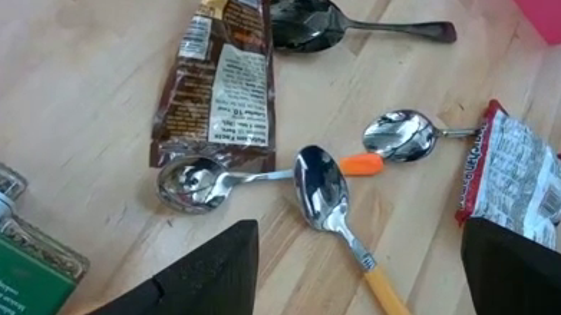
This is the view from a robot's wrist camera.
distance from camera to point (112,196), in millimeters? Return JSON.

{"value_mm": 264}

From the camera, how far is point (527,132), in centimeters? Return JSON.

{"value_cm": 39.5}

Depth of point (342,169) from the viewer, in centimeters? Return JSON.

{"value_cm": 33.1}

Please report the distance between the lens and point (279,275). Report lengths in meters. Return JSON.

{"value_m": 0.298}

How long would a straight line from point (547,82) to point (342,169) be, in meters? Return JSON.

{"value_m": 0.292}

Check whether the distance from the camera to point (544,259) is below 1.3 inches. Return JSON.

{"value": false}

